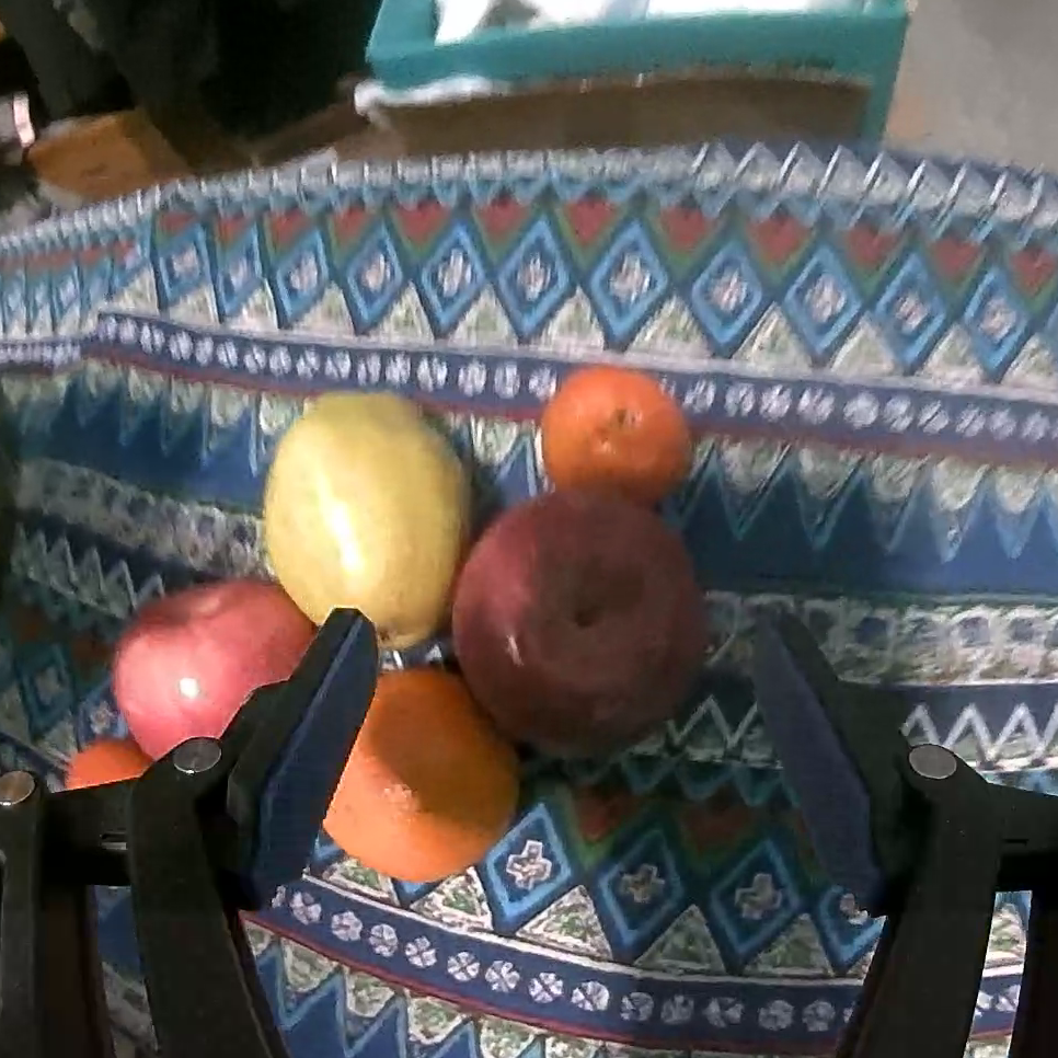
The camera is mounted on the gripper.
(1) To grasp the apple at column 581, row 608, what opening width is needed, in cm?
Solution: I'd estimate 6 cm.
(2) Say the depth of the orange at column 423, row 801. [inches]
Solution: About 6 in.
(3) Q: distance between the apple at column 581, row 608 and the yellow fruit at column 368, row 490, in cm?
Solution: 7 cm or so.
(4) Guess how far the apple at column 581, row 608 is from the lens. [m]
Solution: 0.16 m, roughly.
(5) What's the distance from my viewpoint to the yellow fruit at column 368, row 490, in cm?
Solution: I'd say 18 cm.
